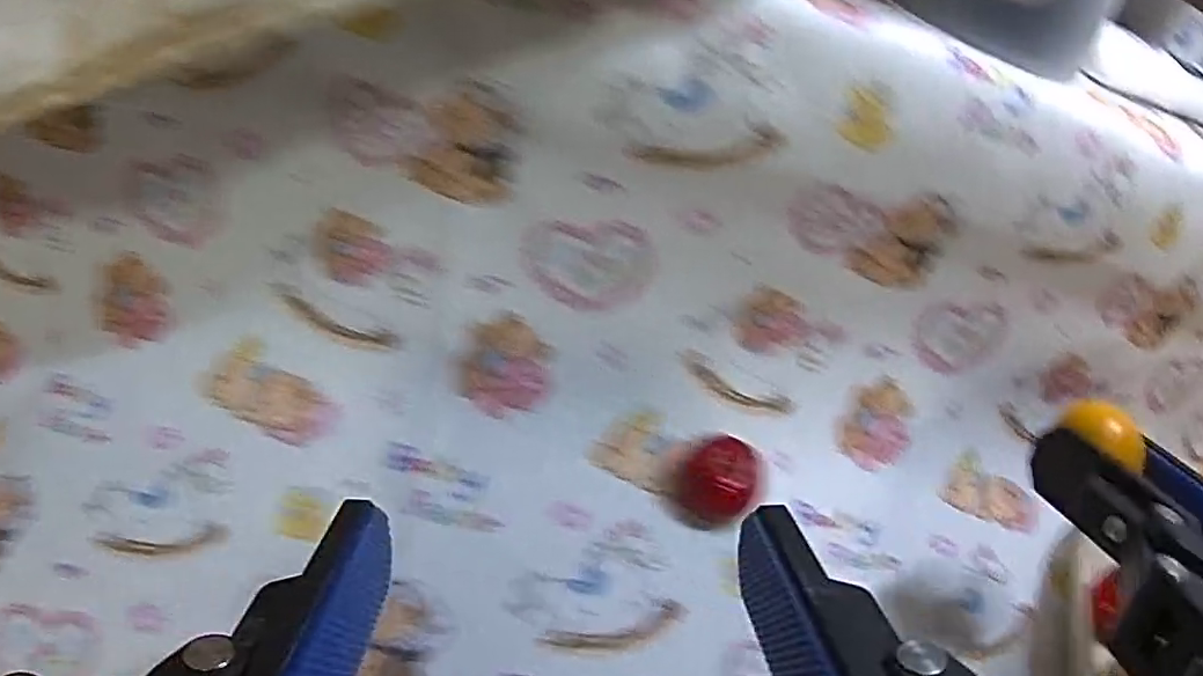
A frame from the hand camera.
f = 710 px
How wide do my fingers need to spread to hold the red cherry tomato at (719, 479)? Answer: About 2.4 centimeters
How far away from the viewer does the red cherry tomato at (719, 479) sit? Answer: About 20.5 centimeters
